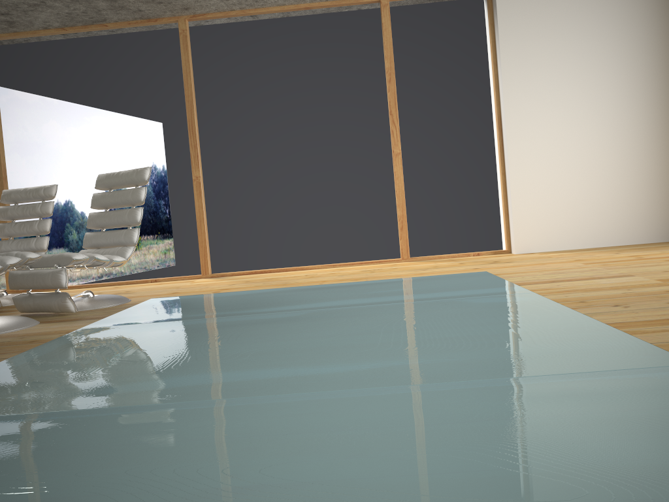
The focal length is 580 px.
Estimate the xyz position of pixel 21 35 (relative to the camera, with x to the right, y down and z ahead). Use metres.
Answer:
(-2.93, -1.86, 5.43)

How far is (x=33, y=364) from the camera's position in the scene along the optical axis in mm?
2306

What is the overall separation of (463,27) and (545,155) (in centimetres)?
138

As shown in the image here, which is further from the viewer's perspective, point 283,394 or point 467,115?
point 467,115

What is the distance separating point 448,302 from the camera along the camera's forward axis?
115 inches

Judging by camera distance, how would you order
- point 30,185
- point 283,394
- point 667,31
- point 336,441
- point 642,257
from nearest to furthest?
1. point 336,441
2. point 283,394
3. point 642,257
4. point 667,31
5. point 30,185

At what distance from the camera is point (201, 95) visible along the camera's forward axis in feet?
17.8

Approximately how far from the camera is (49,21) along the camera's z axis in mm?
5220

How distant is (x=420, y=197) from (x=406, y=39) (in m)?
1.46

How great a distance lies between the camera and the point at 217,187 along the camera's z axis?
5.44 meters

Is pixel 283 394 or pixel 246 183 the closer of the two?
pixel 283 394

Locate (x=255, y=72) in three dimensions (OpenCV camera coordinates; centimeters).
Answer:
(-73, -150, 539)

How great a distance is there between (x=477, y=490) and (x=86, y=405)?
119 cm

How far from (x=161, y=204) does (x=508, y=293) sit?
11.7 feet

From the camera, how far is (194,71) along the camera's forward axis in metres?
5.41

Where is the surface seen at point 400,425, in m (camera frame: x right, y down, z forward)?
(0.15, 0.44, 1.32)

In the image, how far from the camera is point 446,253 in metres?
5.38

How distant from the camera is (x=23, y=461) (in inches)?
50.9

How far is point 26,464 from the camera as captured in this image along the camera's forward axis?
4.19 feet

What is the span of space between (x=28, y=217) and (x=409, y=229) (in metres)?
3.40

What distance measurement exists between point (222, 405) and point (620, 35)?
5.04 meters

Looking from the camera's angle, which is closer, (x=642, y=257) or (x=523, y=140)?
(x=642, y=257)

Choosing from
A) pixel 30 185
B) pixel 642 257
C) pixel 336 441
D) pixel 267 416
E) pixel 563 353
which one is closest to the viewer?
pixel 336 441
